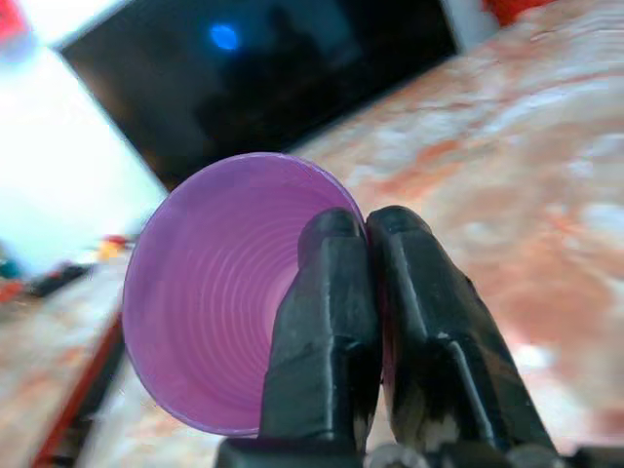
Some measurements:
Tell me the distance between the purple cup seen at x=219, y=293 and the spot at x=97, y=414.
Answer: 393 millimeters
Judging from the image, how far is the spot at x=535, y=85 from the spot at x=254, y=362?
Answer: 563 millimeters
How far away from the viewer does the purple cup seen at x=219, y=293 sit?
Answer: 134 millimeters
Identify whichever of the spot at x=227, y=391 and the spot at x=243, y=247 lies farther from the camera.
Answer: the spot at x=243, y=247
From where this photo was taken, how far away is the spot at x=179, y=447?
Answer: 309 millimeters
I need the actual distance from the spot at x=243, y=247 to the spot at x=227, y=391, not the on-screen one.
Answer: 48 millimeters
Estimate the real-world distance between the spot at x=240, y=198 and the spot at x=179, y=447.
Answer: 270 millimeters
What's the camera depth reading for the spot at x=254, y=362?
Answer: 132 millimeters
